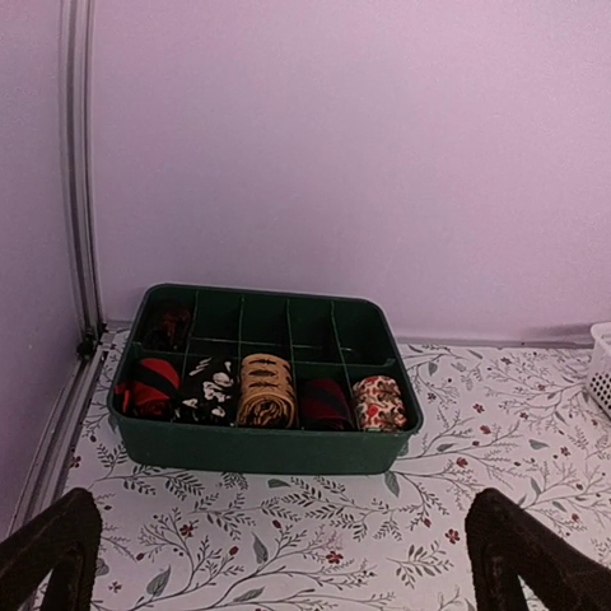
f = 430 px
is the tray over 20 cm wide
Yep
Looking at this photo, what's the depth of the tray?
Somewhere near 38.9 cm.
